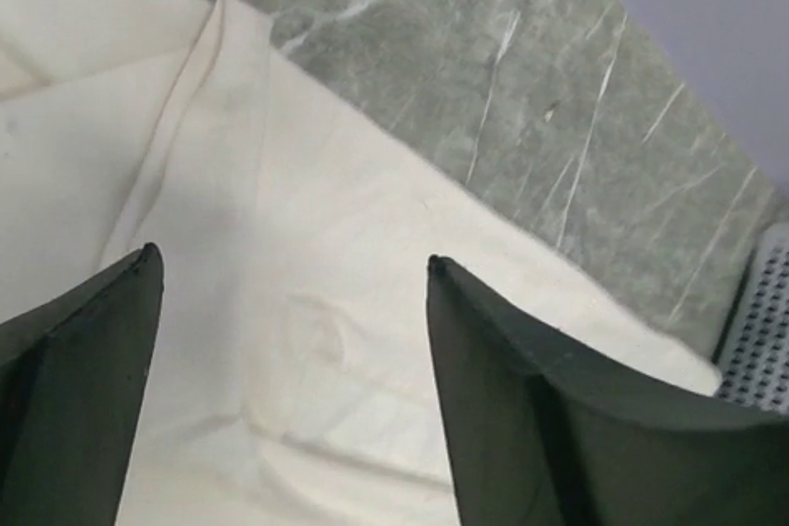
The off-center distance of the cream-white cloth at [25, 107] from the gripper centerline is 4.1 inches to the left.
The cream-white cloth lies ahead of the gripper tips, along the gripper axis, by 3.7 inches.
